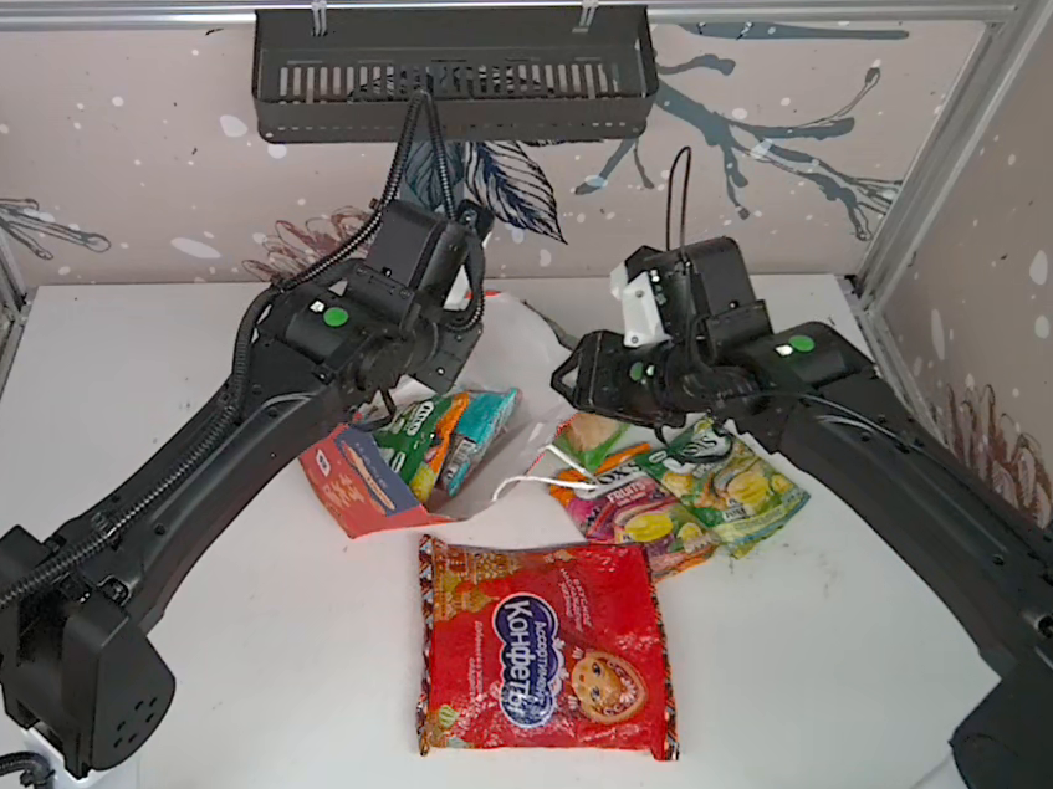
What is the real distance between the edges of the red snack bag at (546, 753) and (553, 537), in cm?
21.3
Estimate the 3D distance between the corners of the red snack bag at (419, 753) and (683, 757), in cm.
23.5
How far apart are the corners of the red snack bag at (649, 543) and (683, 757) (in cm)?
20.3
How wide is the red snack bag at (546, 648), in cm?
23.4
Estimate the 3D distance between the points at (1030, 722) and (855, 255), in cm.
91.2
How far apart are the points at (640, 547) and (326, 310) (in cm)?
51.2
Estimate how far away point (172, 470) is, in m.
0.506
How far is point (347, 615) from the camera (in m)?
0.941
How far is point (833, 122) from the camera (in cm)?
108.4
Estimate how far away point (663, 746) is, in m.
0.807
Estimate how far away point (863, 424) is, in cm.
54.0
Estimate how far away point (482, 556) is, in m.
0.936
